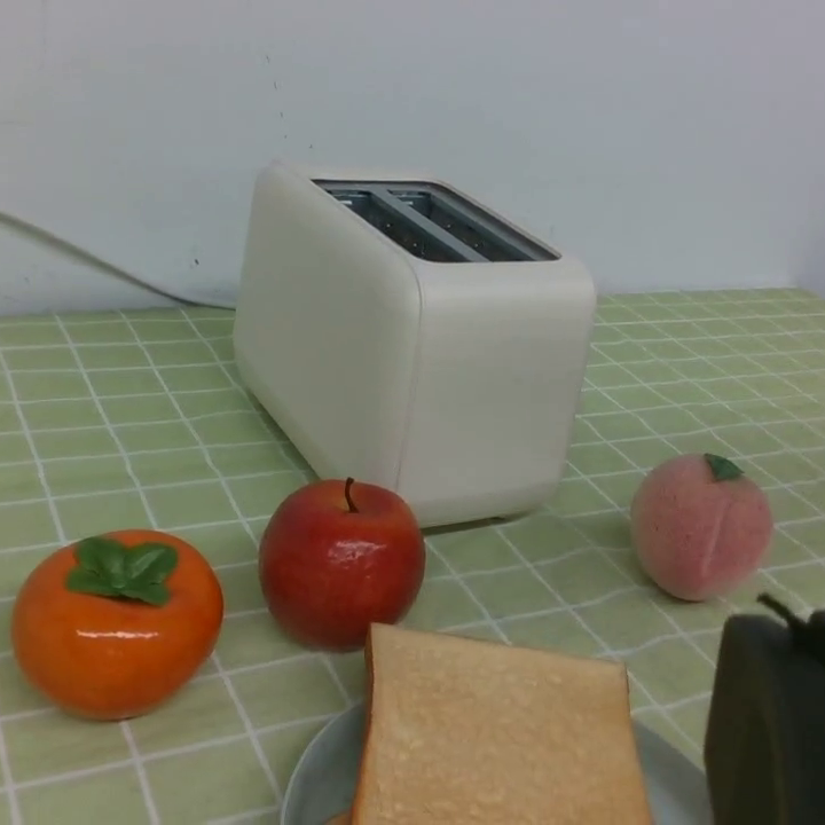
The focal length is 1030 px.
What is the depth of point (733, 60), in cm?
97.2
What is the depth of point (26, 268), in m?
0.772
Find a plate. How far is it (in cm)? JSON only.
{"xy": [316, 778], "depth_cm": 40.1}
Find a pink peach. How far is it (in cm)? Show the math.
Location: (700, 526)
Edge pixels: (678, 456), (725, 595)
Apparent size = sqrt((725 - 678)**2 + (595 - 456)**2) = 147 px
Physical size ~ 7.7 cm
Distance from the camera = focal length * physical size / apparent size = 1030 * 7.7 / 147 = 54.0 cm
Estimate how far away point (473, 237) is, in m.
0.607
